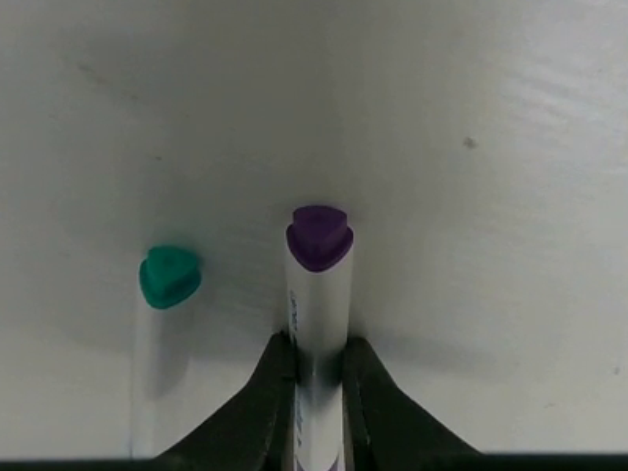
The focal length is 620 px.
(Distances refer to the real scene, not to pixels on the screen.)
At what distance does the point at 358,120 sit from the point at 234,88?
21mm

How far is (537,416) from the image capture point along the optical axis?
160mm

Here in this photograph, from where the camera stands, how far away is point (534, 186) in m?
0.109

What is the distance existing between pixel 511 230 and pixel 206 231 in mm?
60

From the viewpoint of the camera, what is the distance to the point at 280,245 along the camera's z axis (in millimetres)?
126

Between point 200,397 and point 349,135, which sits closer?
point 349,135

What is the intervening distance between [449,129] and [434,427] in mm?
48

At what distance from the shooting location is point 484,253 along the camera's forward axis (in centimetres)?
12.2

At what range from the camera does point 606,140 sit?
10.2 centimetres

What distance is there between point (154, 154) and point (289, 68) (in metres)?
0.031

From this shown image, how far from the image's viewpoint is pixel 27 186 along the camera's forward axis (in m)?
0.122

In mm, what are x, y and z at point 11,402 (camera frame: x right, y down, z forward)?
(-88, 49, 181)

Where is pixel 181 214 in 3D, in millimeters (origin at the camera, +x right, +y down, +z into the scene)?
(-26, -4, 123)

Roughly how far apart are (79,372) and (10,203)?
0.196ft

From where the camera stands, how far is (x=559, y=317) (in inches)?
5.21

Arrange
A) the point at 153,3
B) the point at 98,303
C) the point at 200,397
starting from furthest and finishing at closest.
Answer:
the point at 200,397, the point at 98,303, the point at 153,3

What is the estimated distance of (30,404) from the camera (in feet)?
0.592

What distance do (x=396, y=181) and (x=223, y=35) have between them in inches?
1.53

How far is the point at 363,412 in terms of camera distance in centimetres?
9.4

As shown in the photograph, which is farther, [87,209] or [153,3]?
[87,209]

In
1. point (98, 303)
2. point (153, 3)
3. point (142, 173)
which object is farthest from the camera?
point (98, 303)

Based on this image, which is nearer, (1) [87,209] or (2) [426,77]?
(2) [426,77]

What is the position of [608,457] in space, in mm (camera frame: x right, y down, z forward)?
(16, 12, 33)
